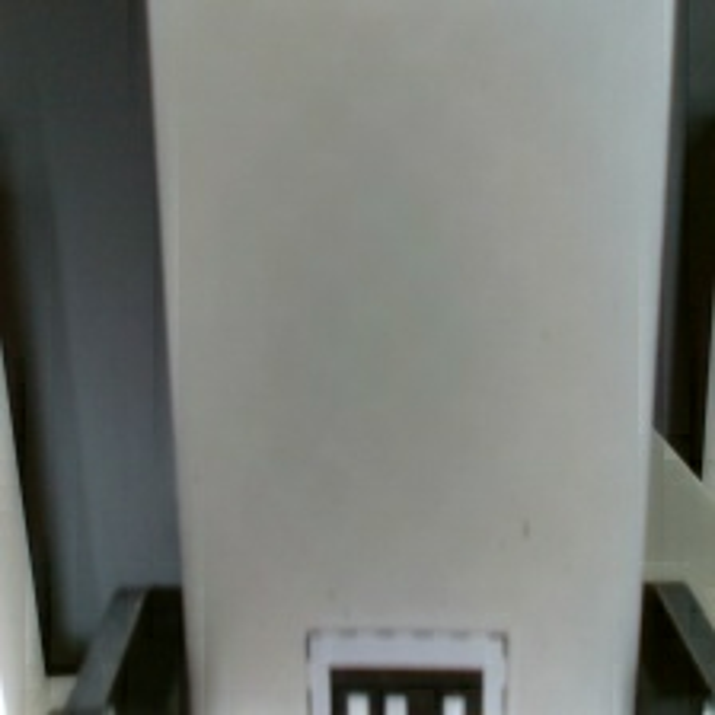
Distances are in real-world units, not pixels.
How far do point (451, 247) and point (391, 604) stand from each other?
0.101 feet

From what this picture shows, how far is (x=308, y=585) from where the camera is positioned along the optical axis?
0.075 metres

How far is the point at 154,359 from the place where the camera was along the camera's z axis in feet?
0.821

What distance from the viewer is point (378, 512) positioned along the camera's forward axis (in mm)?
73

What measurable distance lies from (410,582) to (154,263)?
8.12 inches

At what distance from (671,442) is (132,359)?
272 millimetres

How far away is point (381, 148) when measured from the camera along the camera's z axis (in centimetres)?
6.6

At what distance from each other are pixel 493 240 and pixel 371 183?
0.66 inches

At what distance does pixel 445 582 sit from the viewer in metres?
0.074

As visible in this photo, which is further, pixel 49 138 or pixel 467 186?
pixel 49 138

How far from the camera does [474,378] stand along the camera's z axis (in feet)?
0.230

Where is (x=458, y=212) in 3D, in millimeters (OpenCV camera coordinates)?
(13, -10, 67)

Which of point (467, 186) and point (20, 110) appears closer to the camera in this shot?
point (467, 186)

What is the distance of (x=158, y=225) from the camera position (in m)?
0.242

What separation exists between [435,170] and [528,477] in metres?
0.028

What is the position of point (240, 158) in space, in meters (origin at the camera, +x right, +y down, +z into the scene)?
(-0.016, -0.014, 0.067)

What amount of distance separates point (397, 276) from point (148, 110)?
204mm

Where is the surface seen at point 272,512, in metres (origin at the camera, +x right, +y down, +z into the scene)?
(-0.013, 0.013, 0.073)

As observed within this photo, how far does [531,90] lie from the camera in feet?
0.213

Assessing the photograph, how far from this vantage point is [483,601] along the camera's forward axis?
74mm

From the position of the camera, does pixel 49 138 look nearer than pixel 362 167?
No
